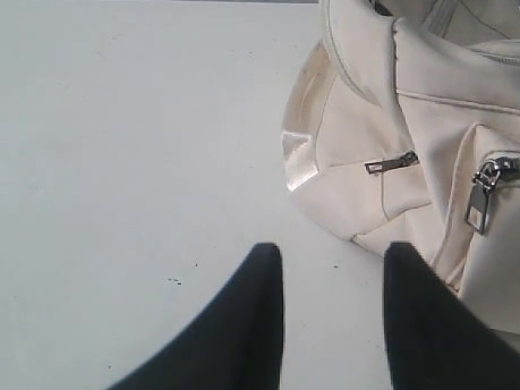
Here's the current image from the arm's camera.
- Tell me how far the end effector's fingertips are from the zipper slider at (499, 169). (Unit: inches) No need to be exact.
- 5 in
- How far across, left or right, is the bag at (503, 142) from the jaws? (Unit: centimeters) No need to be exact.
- right by 7 cm
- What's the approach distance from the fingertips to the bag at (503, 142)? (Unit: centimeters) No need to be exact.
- 12 cm
